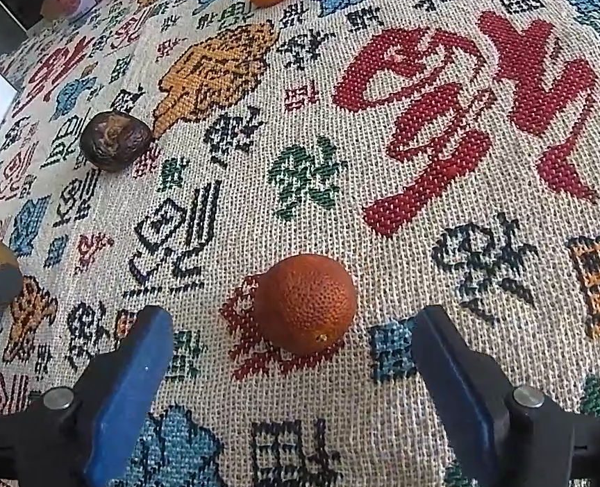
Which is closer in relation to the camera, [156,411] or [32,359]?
[156,411]

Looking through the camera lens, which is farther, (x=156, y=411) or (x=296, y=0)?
(x=296, y=0)

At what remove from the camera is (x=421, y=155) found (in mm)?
161

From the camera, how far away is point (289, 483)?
0.121 metres

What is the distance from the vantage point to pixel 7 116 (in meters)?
0.398

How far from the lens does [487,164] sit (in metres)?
0.146

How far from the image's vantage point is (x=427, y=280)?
136 millimetres

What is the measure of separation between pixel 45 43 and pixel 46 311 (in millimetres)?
505

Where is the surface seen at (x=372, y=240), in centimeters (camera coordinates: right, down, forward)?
(2.6, -0.1, 15.3)

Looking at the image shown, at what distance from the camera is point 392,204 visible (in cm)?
15.5

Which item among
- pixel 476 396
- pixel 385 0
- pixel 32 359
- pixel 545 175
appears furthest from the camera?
pixel 385 0

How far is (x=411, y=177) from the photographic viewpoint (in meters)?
0.157

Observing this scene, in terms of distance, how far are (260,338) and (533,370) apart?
93mm

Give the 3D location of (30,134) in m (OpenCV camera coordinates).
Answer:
(-0.255, -0.098, 0.337)

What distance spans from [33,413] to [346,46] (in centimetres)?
21.1

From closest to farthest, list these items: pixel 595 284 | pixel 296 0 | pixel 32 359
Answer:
pixel 595 284
pixel 32 359
pixel 296 0

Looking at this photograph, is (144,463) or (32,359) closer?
(144,463)

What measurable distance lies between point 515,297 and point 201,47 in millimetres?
253

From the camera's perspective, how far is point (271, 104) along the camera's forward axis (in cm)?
21.1

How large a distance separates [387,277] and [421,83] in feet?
0.304

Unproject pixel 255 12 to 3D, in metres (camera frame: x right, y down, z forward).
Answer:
(-0.031, -0.161, 0.267)

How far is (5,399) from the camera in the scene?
0.615ft

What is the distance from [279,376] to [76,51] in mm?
441
